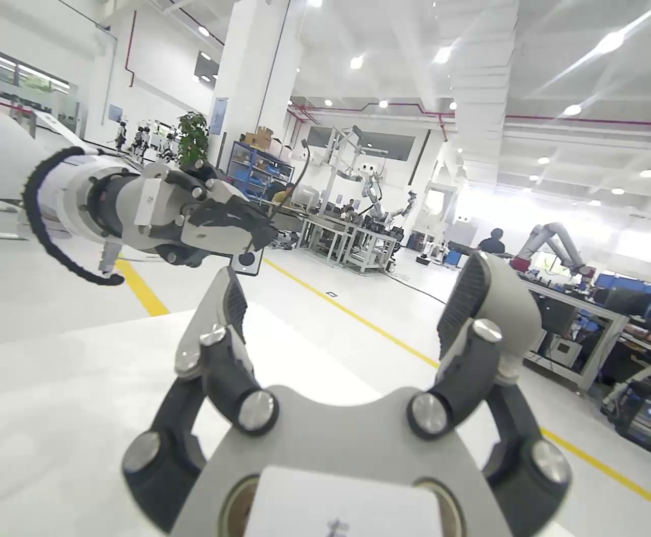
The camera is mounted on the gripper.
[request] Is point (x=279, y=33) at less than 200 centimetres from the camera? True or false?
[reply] false
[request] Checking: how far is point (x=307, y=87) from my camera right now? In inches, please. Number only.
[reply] 242
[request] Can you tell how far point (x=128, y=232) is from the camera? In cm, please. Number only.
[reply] 18
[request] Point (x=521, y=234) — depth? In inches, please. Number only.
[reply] 235
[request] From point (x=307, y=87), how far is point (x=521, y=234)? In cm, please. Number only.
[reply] 696
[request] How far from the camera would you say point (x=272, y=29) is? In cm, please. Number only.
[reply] 423
